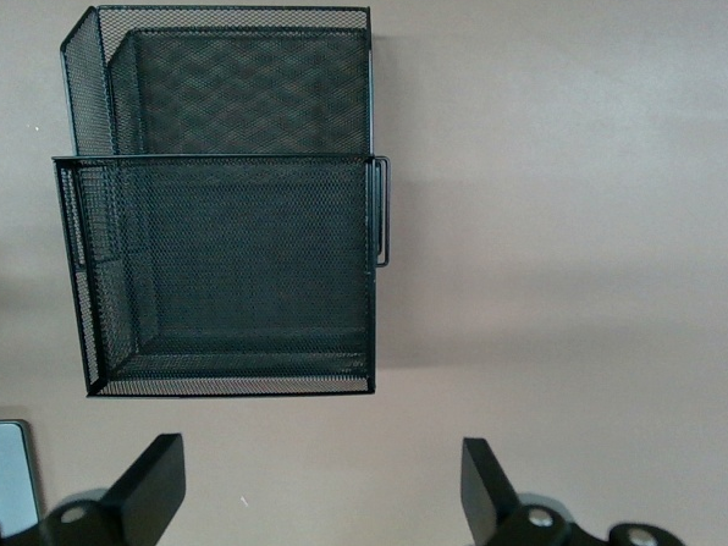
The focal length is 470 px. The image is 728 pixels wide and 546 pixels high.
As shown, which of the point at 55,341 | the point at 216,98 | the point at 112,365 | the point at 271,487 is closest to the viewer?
the point at 112,365

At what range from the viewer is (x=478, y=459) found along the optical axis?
0.430 feet

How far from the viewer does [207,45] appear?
485 mm

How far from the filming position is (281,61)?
1.611 ft

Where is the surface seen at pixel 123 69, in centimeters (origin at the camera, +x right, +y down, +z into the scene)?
(-24.1, -20.5, 46.9)

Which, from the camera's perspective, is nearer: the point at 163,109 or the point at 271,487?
the point at 163,109

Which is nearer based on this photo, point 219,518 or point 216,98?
point 216,98

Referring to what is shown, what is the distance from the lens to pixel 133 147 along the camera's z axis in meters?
0.485

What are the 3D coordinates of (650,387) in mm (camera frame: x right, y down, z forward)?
(353, 142, 581)

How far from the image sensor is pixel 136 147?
0.491 m

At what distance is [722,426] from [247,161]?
652 millimetres

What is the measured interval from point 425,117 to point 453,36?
87mm

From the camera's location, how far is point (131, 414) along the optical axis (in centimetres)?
56.4

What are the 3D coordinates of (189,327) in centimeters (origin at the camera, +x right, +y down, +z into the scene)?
(-20.0, 6.3, 53.9)

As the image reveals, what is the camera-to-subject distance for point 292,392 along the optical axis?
40.0 cm

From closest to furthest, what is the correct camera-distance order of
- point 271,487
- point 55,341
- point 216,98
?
point 216,98 < point 55,341 < point 271,487

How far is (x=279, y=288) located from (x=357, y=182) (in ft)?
0.483

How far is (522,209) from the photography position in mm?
533

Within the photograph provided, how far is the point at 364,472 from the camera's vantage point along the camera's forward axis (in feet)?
1.939

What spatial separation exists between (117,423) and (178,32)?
45.2cm

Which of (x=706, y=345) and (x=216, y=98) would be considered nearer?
(x=216, y=98)

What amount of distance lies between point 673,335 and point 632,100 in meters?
0.280

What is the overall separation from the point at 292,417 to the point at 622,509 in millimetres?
448
